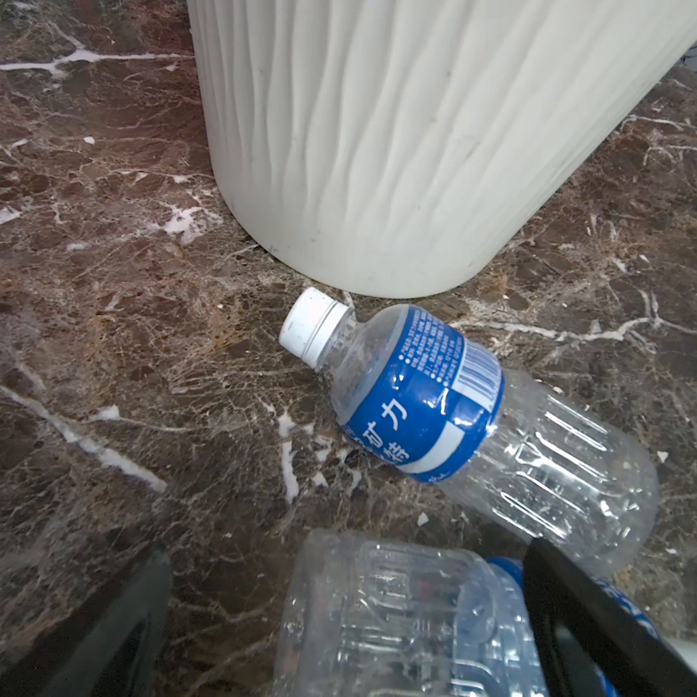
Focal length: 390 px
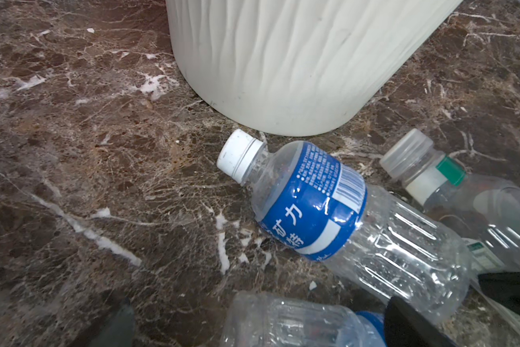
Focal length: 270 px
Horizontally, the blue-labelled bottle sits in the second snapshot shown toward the right.
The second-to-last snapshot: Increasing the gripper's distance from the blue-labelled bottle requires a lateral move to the left.
